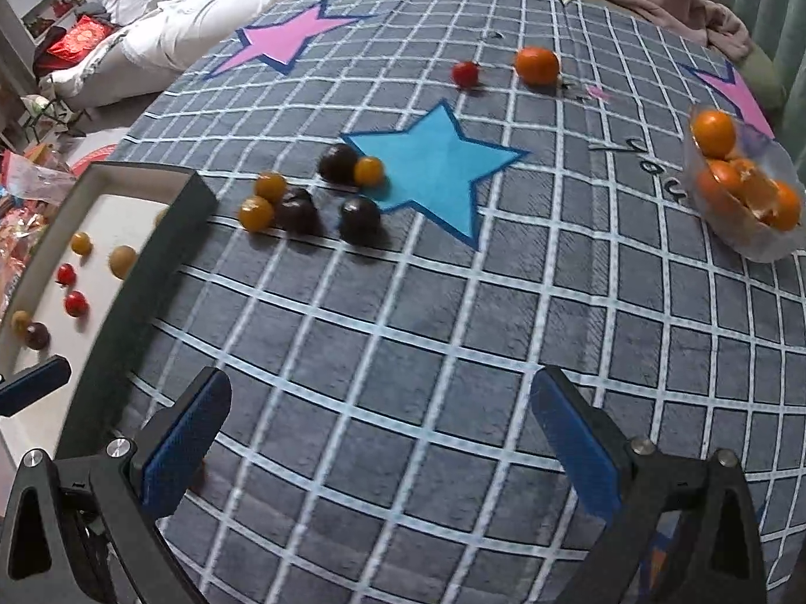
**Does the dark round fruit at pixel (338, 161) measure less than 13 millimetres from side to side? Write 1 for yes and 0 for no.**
0

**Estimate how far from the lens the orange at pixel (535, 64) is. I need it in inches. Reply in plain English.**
The orange at pixel (535, 64) sits 9.1 inches from the camera.

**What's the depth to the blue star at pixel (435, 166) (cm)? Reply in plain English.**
The blue star at pixel (435, 166) sits 22.4 centimetres from the camera.

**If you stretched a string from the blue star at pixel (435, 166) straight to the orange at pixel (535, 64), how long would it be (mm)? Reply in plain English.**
The real-world distance between the blue star at pixel (435, 166) and the orange at pixel (535, 64) is approximately 130 millimetres.

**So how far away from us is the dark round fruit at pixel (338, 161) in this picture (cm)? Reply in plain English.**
The dark round fruit at pixel (338, 161) lies at roughly 21.9 centimetres from the camera.

